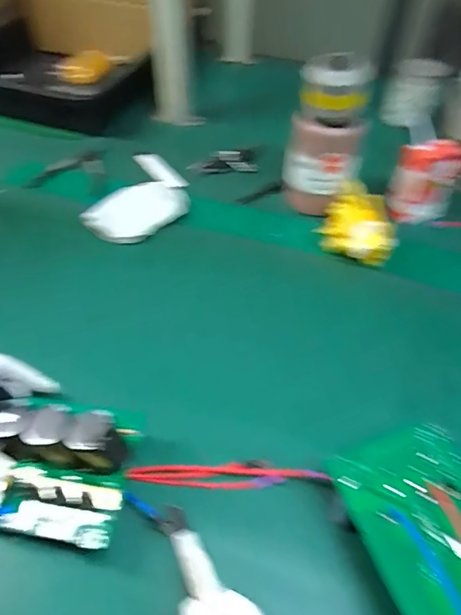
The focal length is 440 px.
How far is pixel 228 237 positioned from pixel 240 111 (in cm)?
38.6

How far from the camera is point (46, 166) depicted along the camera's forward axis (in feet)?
2.308

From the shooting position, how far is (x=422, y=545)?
0.315 meters

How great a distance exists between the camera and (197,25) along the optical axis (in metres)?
1.075

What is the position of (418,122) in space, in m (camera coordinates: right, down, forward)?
(0.372, -0.367, 0.866)

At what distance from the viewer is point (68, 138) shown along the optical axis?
0.785m

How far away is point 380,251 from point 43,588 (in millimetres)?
499

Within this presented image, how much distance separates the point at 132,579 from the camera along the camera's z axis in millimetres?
343

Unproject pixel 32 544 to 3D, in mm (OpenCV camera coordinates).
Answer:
(-161, 192, 355)

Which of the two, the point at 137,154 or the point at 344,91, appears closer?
the point at 344,91

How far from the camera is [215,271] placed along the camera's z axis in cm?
59.1

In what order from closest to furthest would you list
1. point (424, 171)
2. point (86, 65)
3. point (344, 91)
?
1. point (344, 91)
2. point (424, 171)
3. point (86, 65)

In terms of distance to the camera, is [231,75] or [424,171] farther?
[231,75]

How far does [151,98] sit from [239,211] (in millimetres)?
366

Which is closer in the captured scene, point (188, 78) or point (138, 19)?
point (188, 78)

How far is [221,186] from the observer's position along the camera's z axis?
2.304 feet

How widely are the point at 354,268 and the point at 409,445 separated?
0.895 ft

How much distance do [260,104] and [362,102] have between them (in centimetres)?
36.8

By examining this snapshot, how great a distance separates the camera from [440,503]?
33.6cm

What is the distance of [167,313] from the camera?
0.582 m

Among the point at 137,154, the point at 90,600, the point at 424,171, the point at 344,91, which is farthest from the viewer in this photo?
the point at 137,154

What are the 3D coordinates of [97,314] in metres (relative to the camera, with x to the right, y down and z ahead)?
(-0.180, 0.010, 0.589)

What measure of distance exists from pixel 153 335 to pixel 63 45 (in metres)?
0.926
